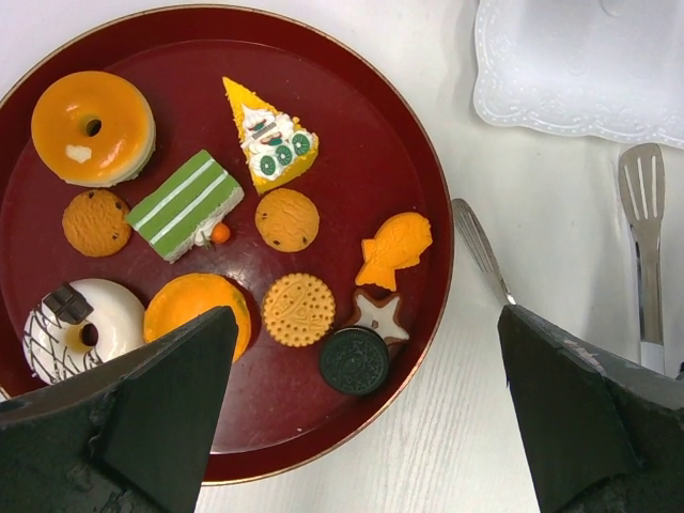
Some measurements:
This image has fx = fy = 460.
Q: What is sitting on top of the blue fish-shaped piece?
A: The fish-shaped piece is orange, not blue, and nothing is sitting on top of it.
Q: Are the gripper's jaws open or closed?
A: The gripper's jaws are open, with a wide gap between them.
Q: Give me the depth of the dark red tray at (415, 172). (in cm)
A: 32.8
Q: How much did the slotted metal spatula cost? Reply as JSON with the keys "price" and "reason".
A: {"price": null, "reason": "The photo can't show what the spatula cost."}
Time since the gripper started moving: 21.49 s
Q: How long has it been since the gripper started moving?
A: It has been 21.49 s since the gripper started moving.
